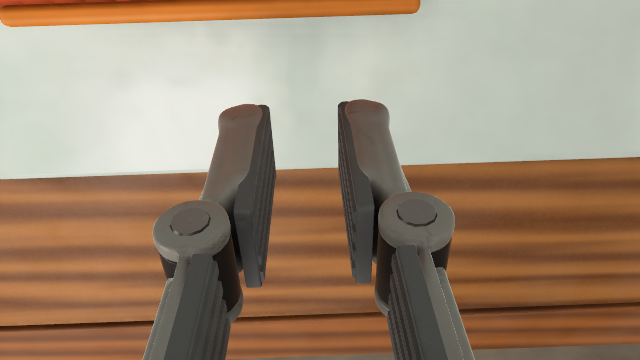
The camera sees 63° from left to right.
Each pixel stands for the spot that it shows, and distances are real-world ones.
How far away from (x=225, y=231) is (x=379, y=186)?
0.111ft

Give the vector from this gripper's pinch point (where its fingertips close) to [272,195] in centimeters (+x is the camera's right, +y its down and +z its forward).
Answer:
(-0.9, 0.7, 0.5)

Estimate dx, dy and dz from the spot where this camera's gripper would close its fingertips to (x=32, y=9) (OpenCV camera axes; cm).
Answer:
(-6.4, -3.8, -1.4)

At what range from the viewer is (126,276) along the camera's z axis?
0.38m

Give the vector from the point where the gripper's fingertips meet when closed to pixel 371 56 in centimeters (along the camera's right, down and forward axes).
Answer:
(2.8, -5.6, 11.1)

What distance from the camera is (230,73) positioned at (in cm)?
25.0

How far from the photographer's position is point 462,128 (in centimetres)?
27.3

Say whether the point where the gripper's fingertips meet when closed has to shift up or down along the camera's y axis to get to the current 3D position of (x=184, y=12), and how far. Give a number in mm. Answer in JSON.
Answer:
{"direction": "up", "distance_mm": 37}

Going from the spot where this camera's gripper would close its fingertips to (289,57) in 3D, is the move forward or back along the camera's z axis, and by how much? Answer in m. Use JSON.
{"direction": "forward", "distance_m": 0.110}

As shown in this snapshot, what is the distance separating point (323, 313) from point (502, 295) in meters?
0.14

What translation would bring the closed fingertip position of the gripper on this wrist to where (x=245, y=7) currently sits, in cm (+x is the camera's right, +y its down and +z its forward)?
(-1.4, -3.8, -1.4)

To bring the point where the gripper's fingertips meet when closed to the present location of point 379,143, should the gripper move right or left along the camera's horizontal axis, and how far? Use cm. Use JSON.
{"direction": "right", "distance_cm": 1.8}

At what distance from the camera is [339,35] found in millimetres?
240

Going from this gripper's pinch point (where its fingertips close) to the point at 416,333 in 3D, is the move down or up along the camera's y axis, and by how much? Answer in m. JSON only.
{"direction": "down", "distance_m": 0.027}

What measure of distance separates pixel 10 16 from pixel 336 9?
0.251 ft

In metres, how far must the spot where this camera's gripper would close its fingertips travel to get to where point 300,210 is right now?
0.21

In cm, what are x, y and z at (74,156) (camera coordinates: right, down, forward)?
(-13.0, -1.2, 27.7)

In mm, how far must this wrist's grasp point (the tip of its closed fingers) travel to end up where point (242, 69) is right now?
128

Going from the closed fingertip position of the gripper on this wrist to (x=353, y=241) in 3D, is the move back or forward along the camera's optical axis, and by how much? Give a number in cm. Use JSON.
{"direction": "back", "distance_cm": 2.3}

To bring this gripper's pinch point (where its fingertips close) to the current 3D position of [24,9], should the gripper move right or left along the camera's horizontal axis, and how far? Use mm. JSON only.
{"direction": "left", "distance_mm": 65}
